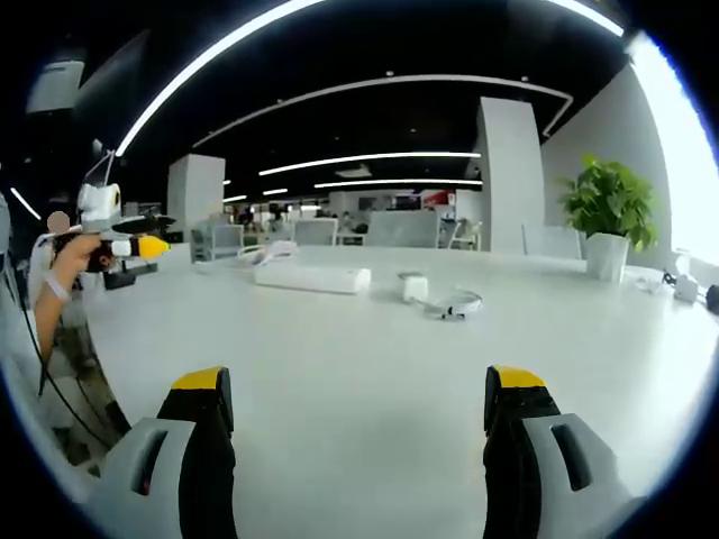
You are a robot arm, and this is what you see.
From where the camera stands, is the unplugged charger seen at 416,286 or the white desk seen at 371,371 closer?
Answer:
the white desk
How far away from the viewer does the spot at pixel 428,398 sit?
Answer:
13.9 cm
Which one's nearer, the power strip seen at 312,276 or the spot at pixel 321,171?
Answer:
the power strip seen at 312,276
Can you tell me whether the spot at pixel 456,441 or the spot at pixel 373,243 is closer to the camera?
Answer:
the spot at pixel 456,441
How much distance separates the camera from the spot at pixel 461,174?
Answer:
453.1 cm
Less than 20 cm between the lens and the spot at pixel 308,393? Yes or no?
Answer:
yes
